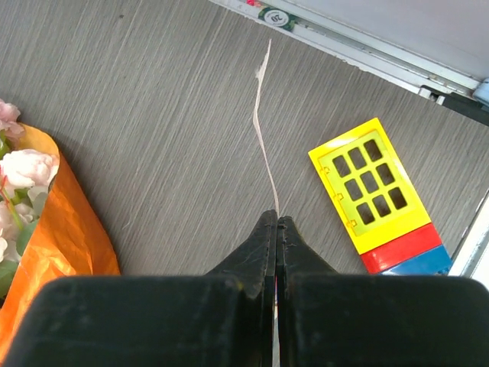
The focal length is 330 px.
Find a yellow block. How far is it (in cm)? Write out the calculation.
Location: (357, 164)
Endpoints: (342, 135), (395, 237)
Size in the image = √((395 - 342)² + (237 - 135)²) = 115 px
Physical size ≈ 9.4 cm
Depth = focal length · physical size / size in the image = 330 · 9.4 / 115 = 27.0 cm
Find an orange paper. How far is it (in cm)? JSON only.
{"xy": [69, 250], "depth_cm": 26.1}
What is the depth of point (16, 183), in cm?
29.2
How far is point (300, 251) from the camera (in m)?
0.098
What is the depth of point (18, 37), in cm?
35.5
